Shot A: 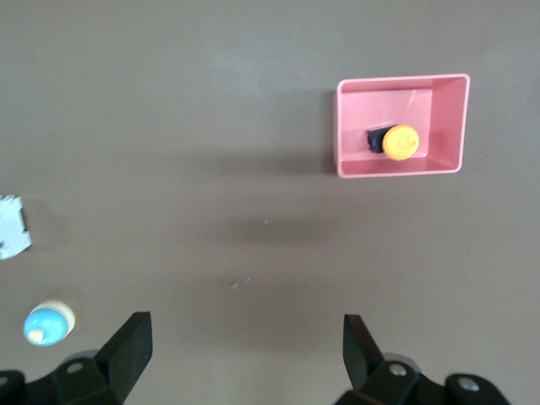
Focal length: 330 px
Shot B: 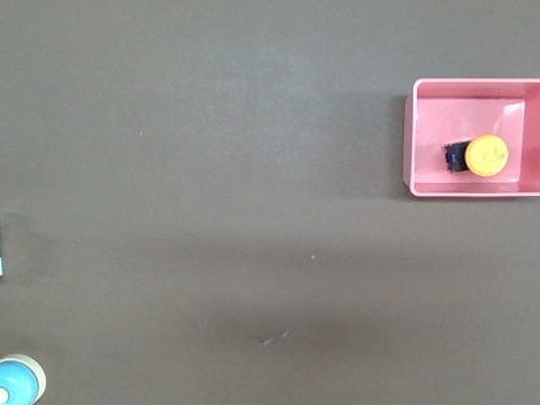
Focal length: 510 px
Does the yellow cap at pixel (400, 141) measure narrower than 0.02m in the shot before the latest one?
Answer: no
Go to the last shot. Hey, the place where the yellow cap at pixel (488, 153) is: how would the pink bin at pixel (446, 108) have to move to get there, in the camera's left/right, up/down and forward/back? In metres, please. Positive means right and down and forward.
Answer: +0.017, +0.061, -0.071
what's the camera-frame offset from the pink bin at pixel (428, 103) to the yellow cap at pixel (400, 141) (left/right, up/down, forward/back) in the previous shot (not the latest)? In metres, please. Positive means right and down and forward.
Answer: -0.063, +0.063, -0.065
